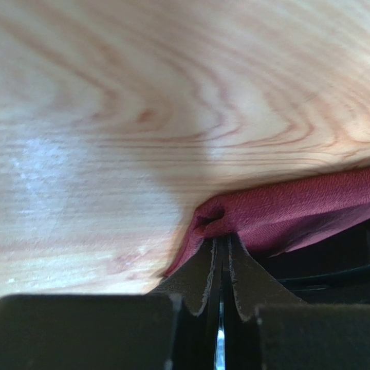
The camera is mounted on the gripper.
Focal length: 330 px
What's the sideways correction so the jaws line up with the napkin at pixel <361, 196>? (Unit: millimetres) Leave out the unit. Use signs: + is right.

+63

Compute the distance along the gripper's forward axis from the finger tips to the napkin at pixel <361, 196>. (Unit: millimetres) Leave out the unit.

12

